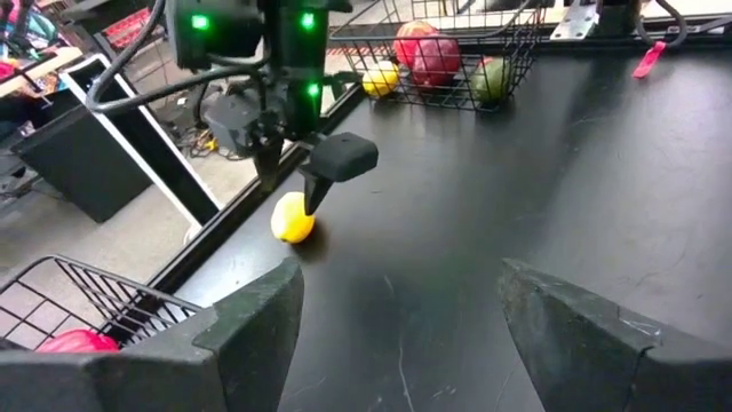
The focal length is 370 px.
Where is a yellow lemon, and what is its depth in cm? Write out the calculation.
Position in the image: (291, 224)
Endpoints: (292, 192), (292, 243)
Size in pixels = 243 − 192 = 51 px
Actual size ≈ 6.2 cm
Depth = focal length × actual size / size in pixels = 370 × 6.2 / 51 = 45.0 cm
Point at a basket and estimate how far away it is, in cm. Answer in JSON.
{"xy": [423, 72], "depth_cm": 58.3}
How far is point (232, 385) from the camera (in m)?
0.063
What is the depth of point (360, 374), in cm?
31.6
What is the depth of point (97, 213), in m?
2.289
